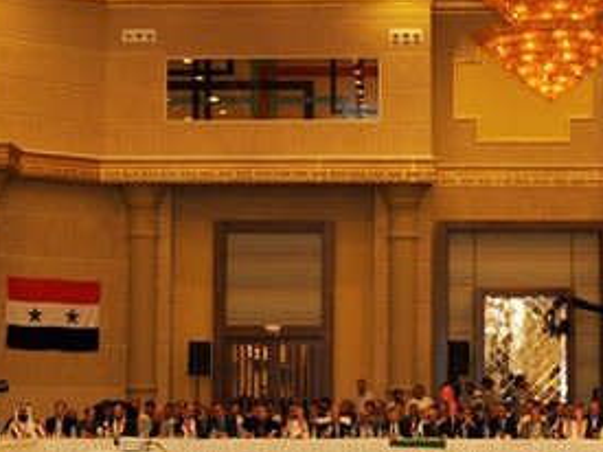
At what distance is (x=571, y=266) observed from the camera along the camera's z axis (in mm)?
25046

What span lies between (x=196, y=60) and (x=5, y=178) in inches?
134

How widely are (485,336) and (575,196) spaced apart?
8.23 ft

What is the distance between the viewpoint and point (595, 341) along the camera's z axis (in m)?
24.8

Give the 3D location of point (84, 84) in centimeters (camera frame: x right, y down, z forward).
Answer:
(-318, -207, 2469)

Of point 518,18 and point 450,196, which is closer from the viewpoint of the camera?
point 518,18

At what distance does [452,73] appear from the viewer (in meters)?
25.3

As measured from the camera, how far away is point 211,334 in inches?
987

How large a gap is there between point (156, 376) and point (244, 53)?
4.98 m

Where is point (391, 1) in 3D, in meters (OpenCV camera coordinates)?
(1.34, -3.33, 24.81)

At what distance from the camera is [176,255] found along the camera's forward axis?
2526 centimetres

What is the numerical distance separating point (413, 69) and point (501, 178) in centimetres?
211

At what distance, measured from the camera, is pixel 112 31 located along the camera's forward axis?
82.4 feet

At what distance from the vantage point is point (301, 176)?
24.3 metres

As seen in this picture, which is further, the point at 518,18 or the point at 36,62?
the point at 36,62

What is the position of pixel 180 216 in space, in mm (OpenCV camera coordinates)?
(-1829, -146, 25386)

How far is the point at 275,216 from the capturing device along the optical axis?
25.3m

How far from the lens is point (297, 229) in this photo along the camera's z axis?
2536 centimetres

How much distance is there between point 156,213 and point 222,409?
5.73 meters

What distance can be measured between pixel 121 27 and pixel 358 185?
4.24m
